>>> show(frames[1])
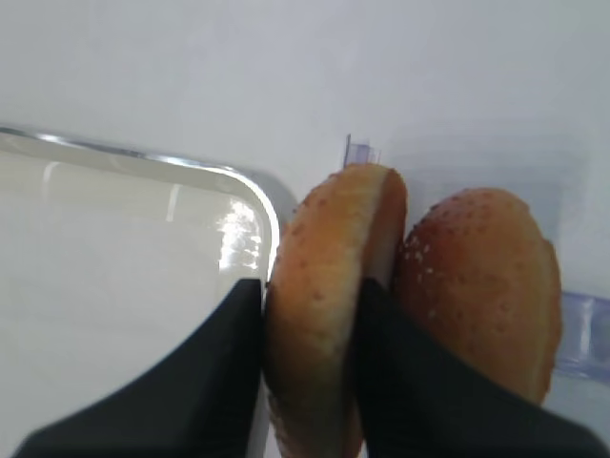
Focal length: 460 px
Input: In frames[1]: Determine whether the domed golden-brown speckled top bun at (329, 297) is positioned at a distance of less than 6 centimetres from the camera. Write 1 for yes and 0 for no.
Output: 0
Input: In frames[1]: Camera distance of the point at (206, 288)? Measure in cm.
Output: about 21.9 centimetres
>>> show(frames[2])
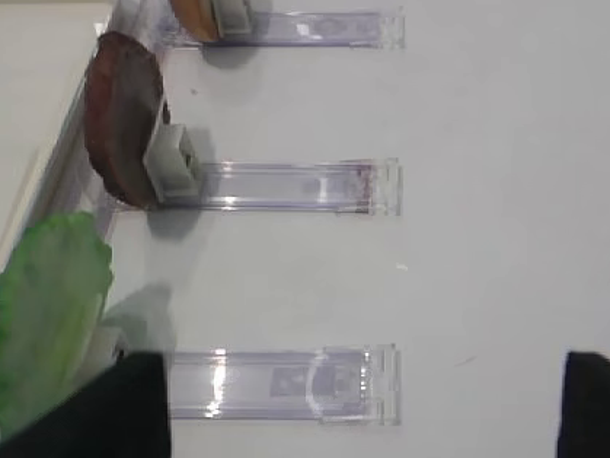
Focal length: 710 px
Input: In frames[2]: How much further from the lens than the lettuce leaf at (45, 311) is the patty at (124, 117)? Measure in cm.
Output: about 7.4 centimetres
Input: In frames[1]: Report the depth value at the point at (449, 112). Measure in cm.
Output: about 21.1 centimetres
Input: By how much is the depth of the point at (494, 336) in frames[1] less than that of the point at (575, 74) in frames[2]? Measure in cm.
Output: 34.4 centimetres
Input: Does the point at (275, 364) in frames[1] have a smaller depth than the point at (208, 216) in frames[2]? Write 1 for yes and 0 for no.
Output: 1
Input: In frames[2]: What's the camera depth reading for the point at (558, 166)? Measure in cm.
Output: about 41.3 centimetres
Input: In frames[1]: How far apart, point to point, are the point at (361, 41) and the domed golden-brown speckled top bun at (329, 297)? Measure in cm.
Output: about 15.6 centimetres
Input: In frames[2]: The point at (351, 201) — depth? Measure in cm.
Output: about 41.2 centimetres
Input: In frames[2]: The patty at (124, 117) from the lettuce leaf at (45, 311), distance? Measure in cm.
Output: about 11.6 centimetres
